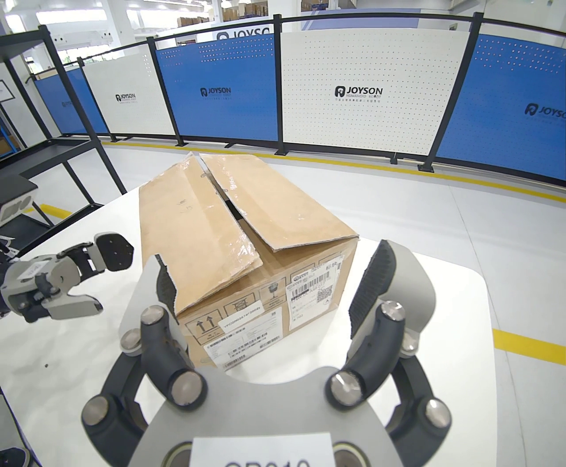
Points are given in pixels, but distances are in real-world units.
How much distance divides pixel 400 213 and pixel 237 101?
6.518ft

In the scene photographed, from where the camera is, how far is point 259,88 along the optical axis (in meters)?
2.12

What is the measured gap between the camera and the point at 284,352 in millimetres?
312

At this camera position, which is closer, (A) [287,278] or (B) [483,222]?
(A) [287,278]

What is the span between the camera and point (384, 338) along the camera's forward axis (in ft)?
0.23

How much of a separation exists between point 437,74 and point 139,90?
3.21 m

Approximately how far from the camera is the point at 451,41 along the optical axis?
1.43m

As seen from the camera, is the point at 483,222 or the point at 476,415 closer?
the point at 476,415

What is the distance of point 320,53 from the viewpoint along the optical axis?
5.936 ft

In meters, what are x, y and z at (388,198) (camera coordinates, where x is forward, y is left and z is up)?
(1.606, -0.858, 0.229)

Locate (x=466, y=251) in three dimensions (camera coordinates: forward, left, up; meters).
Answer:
(1.150, -1.079, -0.131)

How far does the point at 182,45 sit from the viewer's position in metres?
2.12

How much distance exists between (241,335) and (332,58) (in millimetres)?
2314

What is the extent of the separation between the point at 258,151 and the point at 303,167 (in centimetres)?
70.1

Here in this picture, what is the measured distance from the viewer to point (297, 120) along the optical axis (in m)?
2.22

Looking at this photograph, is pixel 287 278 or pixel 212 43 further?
pixel 212 43

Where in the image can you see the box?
[247,251]

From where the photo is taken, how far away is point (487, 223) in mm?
1330
